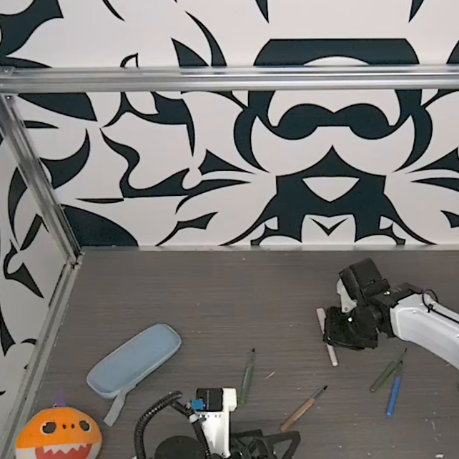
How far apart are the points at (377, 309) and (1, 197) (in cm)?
75.1
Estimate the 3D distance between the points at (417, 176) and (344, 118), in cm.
20.6
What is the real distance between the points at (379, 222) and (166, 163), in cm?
49.0
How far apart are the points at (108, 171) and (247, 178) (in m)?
0.288
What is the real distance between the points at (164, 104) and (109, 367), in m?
0.508
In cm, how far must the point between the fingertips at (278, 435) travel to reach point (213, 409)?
13.0
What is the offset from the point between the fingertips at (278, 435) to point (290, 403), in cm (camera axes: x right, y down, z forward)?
1.2, -1.2, 19.2
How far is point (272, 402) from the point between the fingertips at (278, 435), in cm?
19.7
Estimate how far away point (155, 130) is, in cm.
106.8
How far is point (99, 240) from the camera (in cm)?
128.7
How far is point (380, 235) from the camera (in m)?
1.274
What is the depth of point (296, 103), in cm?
102.3
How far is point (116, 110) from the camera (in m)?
1.026
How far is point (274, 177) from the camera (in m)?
1.152
